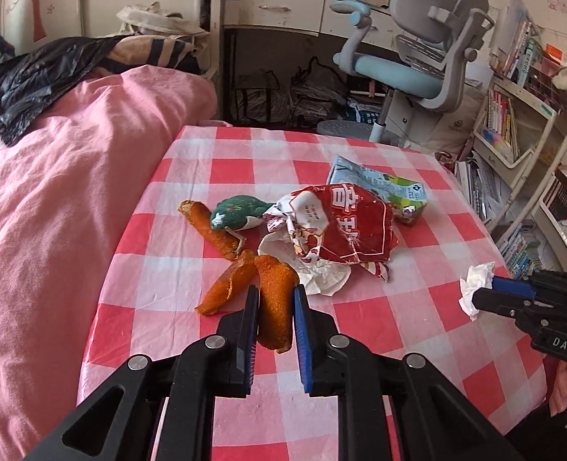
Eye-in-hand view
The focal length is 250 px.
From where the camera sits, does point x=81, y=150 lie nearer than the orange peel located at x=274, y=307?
No
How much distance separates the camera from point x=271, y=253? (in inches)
8.7
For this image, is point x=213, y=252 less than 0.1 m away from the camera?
No
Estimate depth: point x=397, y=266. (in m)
0.254
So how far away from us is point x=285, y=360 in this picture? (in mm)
176
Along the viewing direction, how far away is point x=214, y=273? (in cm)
22.0
